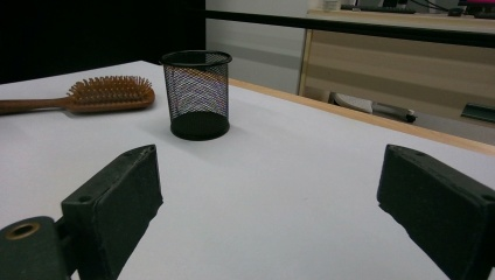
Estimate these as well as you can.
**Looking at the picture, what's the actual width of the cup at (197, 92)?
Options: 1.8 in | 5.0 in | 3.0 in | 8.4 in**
3.0 in

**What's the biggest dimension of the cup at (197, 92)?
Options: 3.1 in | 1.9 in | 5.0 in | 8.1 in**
5.0 in

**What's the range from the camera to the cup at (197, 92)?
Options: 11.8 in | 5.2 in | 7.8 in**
11.8 in

